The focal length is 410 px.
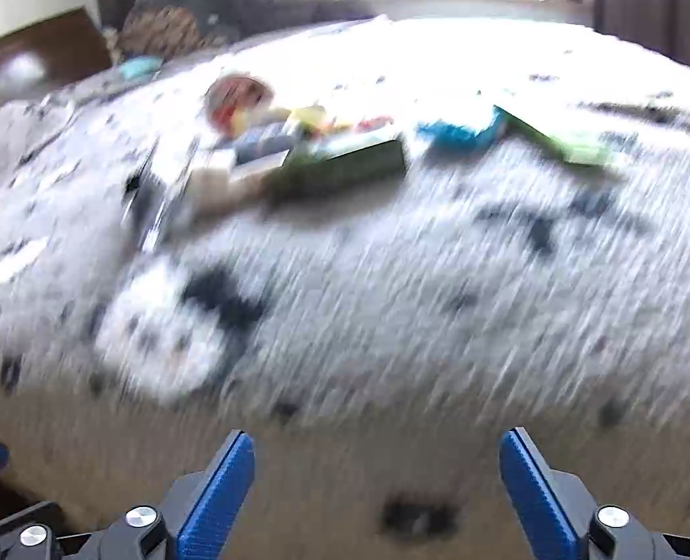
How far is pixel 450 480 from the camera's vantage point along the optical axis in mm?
115

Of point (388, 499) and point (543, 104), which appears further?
point (543, 104)

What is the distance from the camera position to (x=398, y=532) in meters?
0.111

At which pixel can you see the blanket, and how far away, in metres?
[440,309], 0.141 metres

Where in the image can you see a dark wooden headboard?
(10, 71)

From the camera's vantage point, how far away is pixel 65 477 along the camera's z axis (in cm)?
14.8

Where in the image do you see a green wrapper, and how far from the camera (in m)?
[565, 142], 0.202 m

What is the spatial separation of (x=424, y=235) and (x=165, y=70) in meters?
1.458

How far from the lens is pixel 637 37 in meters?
1.091

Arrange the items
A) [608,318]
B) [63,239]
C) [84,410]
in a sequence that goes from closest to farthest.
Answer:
[608,318] < [84,410] < [63,239]

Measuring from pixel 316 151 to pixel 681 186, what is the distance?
0.730 ft

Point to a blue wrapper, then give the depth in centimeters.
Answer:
(460, 129), 23.6 centimeters

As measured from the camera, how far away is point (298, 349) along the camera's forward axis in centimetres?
14.3

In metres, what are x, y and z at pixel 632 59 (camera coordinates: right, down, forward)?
(0.485, -0.413, 0.505)

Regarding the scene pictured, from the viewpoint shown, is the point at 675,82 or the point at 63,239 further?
the point at 675,82

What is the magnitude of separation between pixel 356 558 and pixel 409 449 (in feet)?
0.140

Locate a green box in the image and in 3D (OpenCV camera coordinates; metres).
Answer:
[347,165], at (0.001, -0.063, 0.218)

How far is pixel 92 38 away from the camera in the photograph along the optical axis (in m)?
1.331

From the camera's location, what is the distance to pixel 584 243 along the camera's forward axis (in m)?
0.150

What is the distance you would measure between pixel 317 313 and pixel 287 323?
0.012 meters

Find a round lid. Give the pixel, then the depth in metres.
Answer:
(236, 96), 0.331 metres

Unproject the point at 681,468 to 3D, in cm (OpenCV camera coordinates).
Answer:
(10.9, 5.7, 8.7)

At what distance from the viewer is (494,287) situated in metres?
0.143
